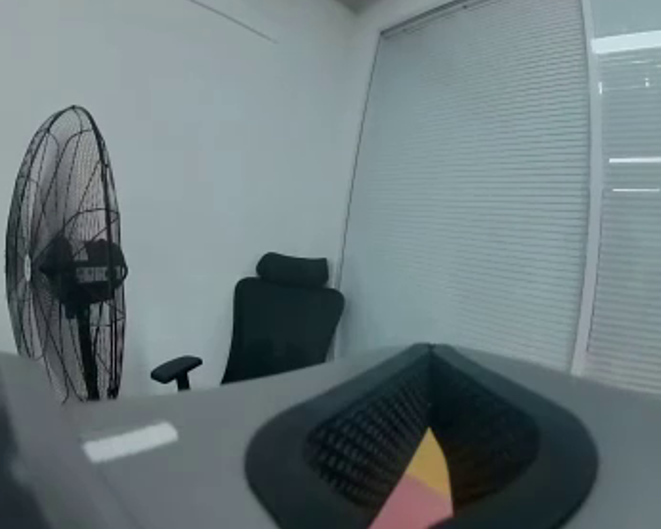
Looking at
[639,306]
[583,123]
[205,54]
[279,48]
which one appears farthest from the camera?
[279,48]

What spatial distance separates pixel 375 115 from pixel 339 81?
0.454 meters

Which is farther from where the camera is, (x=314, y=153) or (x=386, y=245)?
(x=314, y=153)

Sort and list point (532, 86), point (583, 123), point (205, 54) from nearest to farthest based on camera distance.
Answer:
point (583, 123)
point (532, 86)
point (205, 54)

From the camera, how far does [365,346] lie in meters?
1.352

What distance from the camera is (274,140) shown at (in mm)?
1475

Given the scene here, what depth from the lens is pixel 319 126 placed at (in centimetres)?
156.2

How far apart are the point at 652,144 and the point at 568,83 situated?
1.148ft

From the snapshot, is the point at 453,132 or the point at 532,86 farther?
the point at 453,132

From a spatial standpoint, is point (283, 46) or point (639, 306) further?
point (283, 46)

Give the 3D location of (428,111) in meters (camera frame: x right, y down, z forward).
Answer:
(0.390, -0.650, 1.062)

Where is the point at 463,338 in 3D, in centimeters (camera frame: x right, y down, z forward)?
(44.7, 27.9, 94.4)

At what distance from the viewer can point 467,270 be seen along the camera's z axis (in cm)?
93.0

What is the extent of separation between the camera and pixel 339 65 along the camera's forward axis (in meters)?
1.538

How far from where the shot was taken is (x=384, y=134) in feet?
4.187

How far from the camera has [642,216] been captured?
0.462 m

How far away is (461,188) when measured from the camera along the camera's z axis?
3.090 feet

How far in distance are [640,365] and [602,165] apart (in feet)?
1.953

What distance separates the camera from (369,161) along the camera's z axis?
4.438 feet

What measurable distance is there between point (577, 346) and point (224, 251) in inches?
58.84

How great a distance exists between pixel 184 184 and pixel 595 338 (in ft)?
5.544

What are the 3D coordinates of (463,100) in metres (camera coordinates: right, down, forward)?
(0.491, -0.645, 0.923)

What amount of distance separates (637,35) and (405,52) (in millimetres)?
1065
